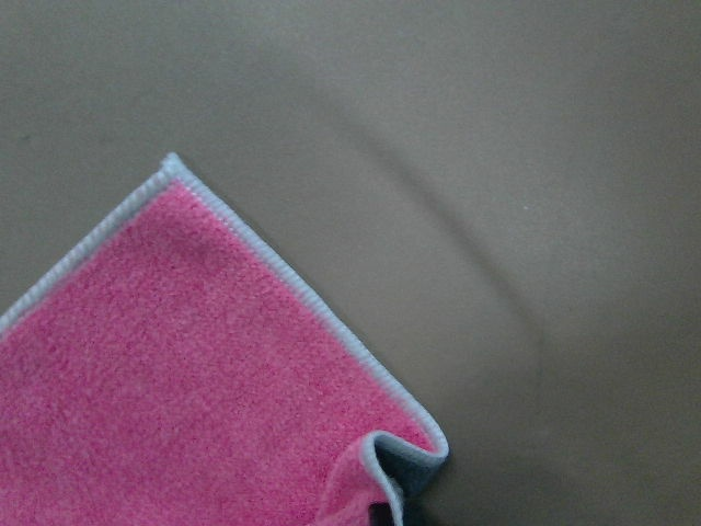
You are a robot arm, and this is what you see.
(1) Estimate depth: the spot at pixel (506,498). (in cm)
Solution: The depth is 20.4 cm.
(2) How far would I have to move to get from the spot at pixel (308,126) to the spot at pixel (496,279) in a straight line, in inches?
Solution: Just about 3.5 in.
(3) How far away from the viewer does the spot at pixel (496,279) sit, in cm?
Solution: About 19.2 cm.
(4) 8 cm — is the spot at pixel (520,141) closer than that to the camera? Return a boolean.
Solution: false
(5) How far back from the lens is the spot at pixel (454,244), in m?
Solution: Maybe 0.189 m.
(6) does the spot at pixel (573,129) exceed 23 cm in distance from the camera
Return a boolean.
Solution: false
